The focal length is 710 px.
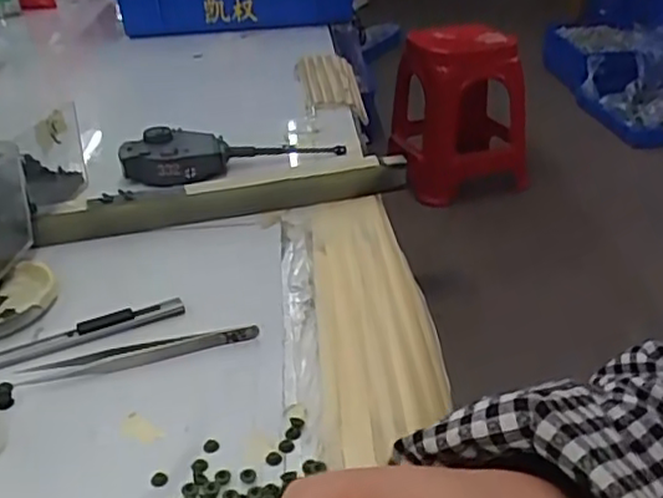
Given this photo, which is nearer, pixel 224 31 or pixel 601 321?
pixel 224 31

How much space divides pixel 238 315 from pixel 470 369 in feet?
4.708

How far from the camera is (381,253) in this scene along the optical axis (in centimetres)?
47.1

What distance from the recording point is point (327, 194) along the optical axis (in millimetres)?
545

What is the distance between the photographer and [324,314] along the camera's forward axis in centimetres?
41.1

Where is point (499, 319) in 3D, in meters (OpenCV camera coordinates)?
(0.451, 0.189, 1.904)

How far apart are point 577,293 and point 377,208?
1.651 metres

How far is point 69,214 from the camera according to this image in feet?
1.635

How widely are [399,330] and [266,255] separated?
5.12 inches

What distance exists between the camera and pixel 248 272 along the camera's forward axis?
0.486 meters

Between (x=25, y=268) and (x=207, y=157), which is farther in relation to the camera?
(x=207, y=157)

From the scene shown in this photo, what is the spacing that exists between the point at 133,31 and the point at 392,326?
2.686ft

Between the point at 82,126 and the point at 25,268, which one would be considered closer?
the point at 25,268

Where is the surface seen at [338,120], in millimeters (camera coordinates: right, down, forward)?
(7, -128, 708)

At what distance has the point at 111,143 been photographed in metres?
1.193

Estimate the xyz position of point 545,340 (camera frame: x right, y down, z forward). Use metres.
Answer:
(0.584, 0.249, 1.935)

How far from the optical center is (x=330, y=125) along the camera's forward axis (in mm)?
694

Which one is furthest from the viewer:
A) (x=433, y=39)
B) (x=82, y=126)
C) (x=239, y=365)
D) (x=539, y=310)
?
(x=433, y=39)

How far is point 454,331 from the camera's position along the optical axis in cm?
180.8

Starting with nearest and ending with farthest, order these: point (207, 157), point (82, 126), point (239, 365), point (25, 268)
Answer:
point (239, 365) < point (25, 268) < point (207, 157) < point (82, 126)

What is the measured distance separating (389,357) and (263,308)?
0.100 metres

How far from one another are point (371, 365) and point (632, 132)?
96.94 inches

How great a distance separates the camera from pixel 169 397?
0.366 meters
